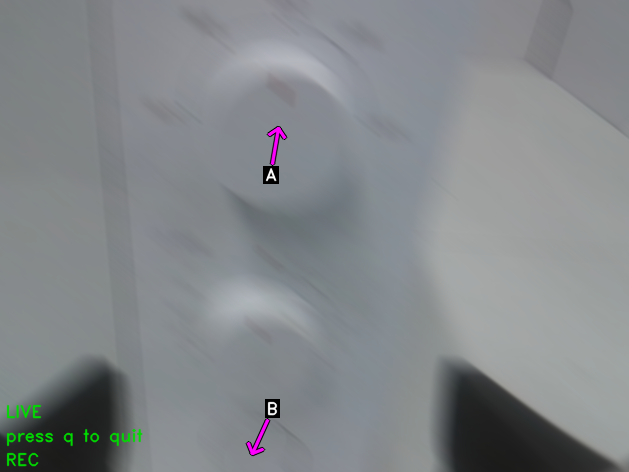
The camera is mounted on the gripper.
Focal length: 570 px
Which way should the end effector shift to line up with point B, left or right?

left

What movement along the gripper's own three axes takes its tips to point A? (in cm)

0.1 to the left, 5.1 up and 4.0 forward

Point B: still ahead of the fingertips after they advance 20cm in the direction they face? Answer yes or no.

no

